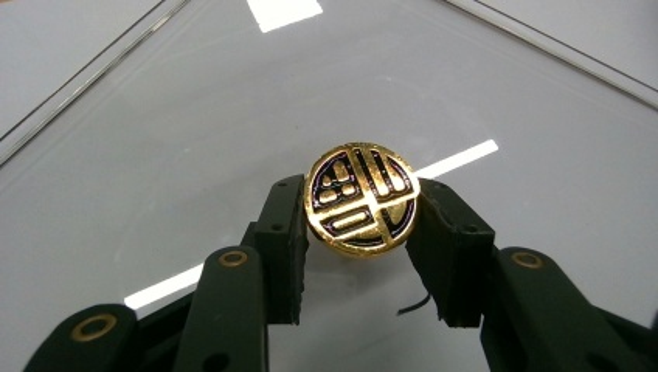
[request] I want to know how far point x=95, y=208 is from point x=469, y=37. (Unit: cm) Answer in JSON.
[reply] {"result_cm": 18.2}
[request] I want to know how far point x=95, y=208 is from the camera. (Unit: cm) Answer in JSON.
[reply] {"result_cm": 13.0}
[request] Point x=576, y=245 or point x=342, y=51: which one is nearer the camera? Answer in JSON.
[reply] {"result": "point x=576, y=245"}
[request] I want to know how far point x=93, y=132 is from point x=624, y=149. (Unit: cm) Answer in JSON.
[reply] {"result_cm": 22.6}
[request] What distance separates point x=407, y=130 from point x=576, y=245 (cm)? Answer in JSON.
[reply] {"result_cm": 8.0}
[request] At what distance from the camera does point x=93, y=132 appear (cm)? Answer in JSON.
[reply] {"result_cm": 14.0}
